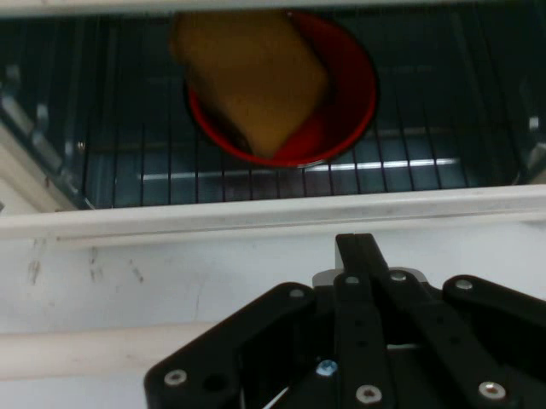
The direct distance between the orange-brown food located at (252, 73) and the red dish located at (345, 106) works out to 8.6 cm.
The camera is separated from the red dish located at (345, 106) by 44.2 cm.
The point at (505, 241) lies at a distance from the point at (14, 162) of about 38.5 cm.
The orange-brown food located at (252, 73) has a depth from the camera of 41.5 cm.
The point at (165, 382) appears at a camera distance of 10.8 cm.
